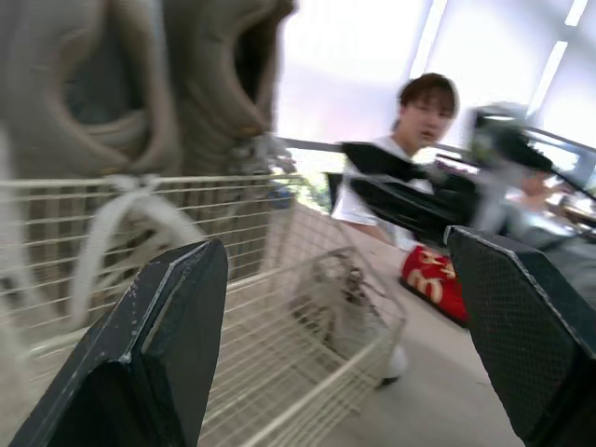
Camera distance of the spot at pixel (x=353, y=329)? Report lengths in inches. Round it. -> ~16 in
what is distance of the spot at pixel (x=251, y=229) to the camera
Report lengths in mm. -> ~330 mm
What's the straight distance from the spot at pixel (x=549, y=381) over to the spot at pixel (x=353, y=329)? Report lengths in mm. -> ~344 mm
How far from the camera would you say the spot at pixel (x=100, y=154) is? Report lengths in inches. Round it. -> ~8 in
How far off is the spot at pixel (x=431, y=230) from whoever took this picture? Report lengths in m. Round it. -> ~0.25 m
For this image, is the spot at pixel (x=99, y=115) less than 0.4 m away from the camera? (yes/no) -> yes
